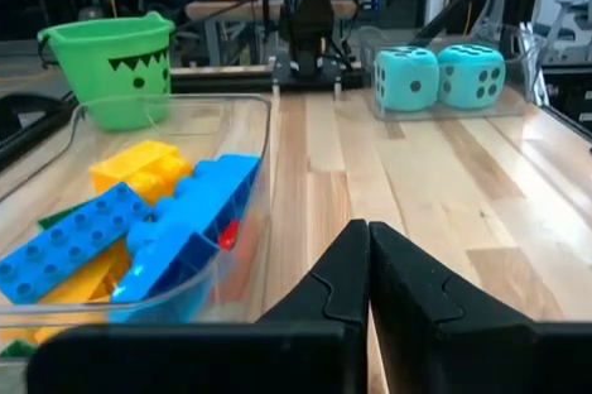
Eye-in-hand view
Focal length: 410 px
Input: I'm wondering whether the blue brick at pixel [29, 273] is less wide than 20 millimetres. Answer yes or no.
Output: no
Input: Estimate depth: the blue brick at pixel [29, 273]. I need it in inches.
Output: 9.6 inches
